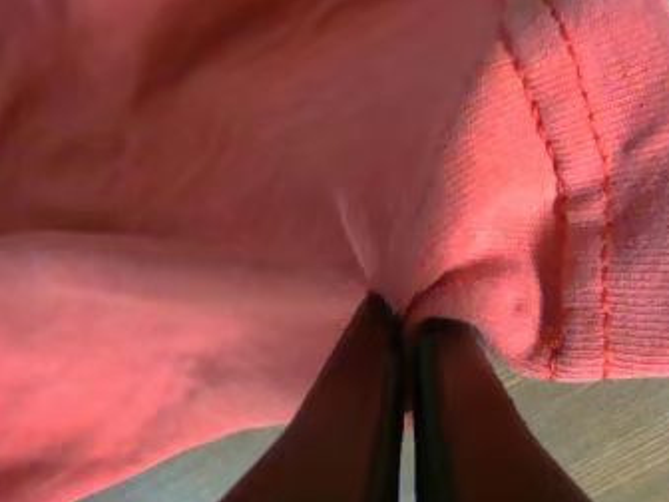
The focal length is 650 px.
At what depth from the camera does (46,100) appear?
0.727ft

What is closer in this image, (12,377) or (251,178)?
(251,178)

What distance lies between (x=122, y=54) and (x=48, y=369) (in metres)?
0.12

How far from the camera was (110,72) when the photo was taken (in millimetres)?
213

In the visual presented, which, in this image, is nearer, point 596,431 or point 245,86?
point 245,86

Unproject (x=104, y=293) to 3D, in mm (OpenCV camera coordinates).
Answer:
(-77, 14, 229)

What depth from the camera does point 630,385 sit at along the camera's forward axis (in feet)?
0.74

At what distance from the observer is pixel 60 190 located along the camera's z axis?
9.07 inches

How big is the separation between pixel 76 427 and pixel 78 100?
133 millimetres

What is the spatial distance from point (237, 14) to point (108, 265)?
0.308ft

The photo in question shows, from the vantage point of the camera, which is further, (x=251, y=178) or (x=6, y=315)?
(x=6, y=315)

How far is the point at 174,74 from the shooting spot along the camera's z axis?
20.8cm

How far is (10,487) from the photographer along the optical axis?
296 millimetres

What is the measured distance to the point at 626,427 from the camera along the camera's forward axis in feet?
0.76

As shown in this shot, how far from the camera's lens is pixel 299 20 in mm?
190

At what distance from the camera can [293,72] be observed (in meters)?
0.19

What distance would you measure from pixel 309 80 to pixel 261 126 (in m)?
0.02

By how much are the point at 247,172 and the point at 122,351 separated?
8.9 cm

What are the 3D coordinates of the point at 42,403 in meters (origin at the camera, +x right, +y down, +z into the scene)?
(-0.112, 0.059, 0.266)

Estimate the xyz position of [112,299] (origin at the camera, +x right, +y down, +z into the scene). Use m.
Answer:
(-0.074, 0.016, 0.230)

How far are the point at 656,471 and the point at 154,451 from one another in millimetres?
198
